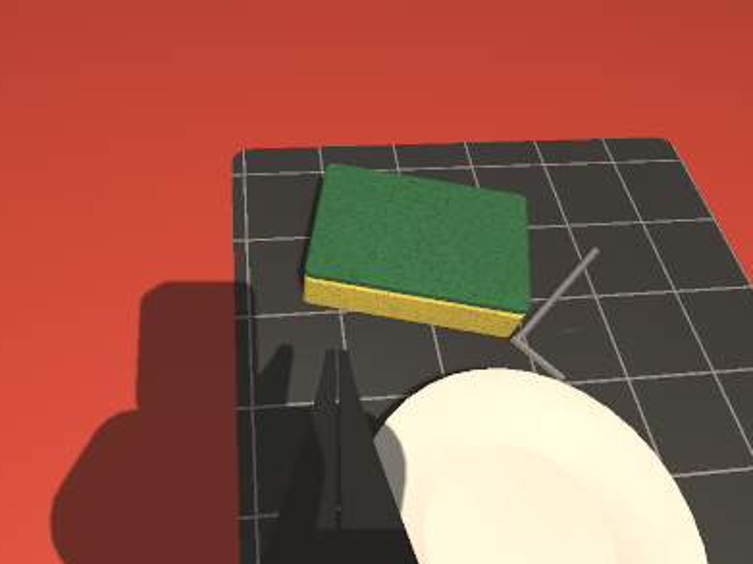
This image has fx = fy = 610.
(1) If the jaws kept going straight ahead, would they pass within 5 centimeters of the spot at pixel [176, 318]? Return a boolean.
Solution: False
(2) In the wrist camera image, what side-to-side and up-down translation aligns the tool tip with the plate at pixel [538, 503] in centimetres? Roughly is fine.
Solution: Right: 9 centimeters, then down: 10 centimeters.
(3) Please state the horizontal and vertical adjustment that aligns the gripper's axis with the spot at pixel [81, 412]. Answer in centimetres. Roughly is fine.
Solution: Left: 11 centimeters, then down: 7 centimeters.
